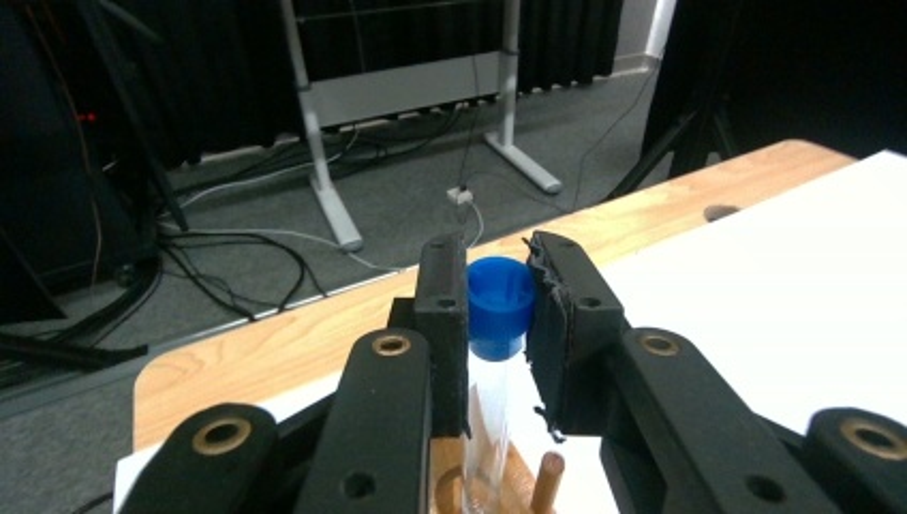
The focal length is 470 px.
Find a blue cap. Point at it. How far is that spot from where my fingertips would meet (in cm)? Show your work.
Where the fingertips would meet: pixel (496, 284), depth ≈ 11.2 cm
Blue cap: pixel (501, 288), depth ≈ 9.6 cm
Forward = object depth − fingertip depth = 9.6 − 11.2 = -1.6 cm
Right of the fingertips ≈ 0.0 cm
Down from the fingertips ≈ 0.0 cm
Total distance = √(forward² + right² + down²) = √((-1.6)² + 0.0² + 0.0²) = 1.6 cm
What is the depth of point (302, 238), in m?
1.482
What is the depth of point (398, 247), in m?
1.430
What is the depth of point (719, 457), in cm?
4.9
